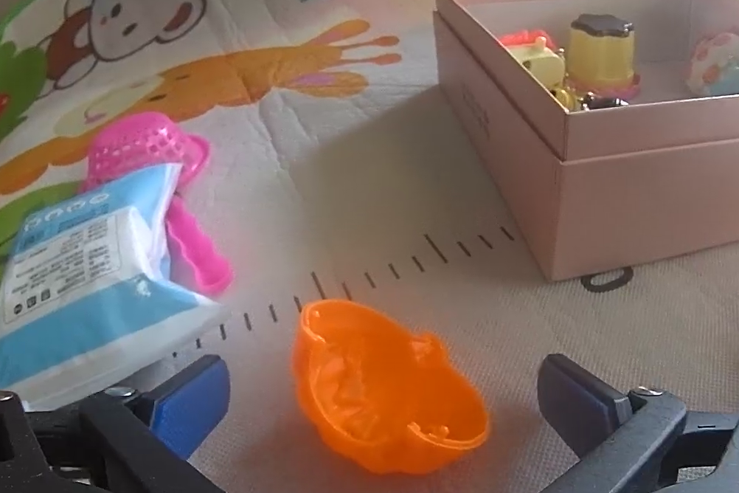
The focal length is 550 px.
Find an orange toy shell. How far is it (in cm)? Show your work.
Position in the image: (379, 403)
Edges: (291, 356), (485, 439)
Size in the image = √((485 - 291)² + (439 - 356)²) = 211 px
Real size ≈ 5.3 cm
Depth = focal length × real size / size in the image = 550 × 5.3 / 211 = 13.8 cm
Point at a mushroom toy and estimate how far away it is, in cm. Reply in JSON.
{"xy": [723, 69], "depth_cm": 26.2}
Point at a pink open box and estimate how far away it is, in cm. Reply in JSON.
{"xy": [712, 181], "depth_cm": 17.4}
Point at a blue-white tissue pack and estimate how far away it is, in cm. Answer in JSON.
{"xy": [85, 287], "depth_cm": 15.9}
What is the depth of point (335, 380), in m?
0.135
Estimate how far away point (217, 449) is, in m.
0.154
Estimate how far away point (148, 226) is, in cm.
19.2
